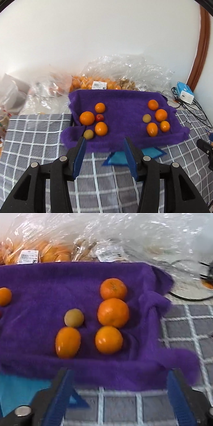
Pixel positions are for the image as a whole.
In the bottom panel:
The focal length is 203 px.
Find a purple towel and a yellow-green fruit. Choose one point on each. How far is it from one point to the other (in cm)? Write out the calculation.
Purple towel: pixel (50, 285), depth ≈ 35.1 cm
Yellow-green fruit: pixel (74, 317), depth ≈ 27.0 cm
Offset in the image plane ≈ 8.8 cm
Depth offset = 35.1 − 27.0 = 8.1 cm
Distance = √(offset in the image plane² + depth offset²) = √(8.8² + 8.1²) = 12.0 cm
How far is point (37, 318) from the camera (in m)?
0.291
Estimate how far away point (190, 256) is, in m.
0.396
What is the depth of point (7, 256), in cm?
39.9
